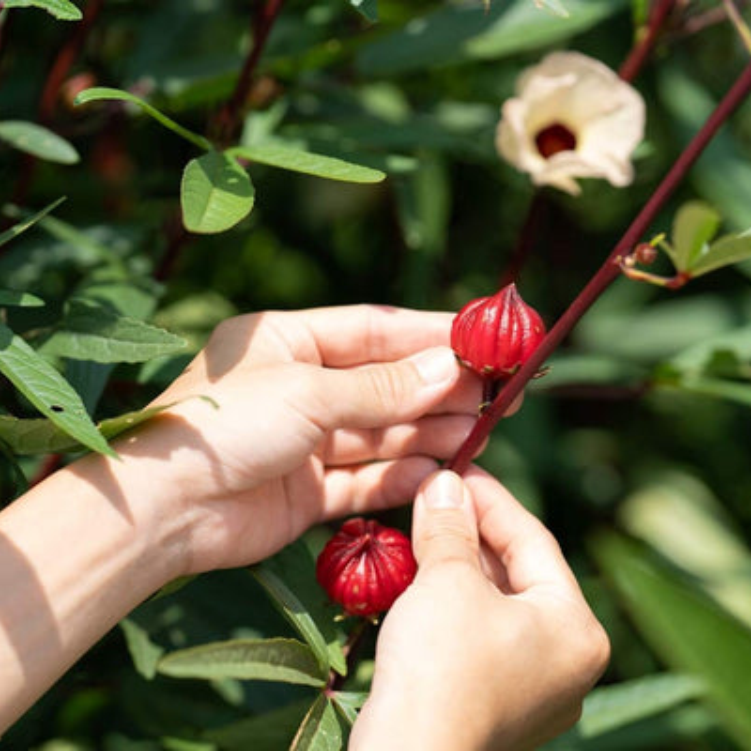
will need to grip the cream hibiscus flower, how wide is it
Roughly is fine. It's about 7 centimetres across.
Looking at the picture, what's the actual width of the roselle fruit at pixel (365,567)? Roughly is fine. 4 centimetres
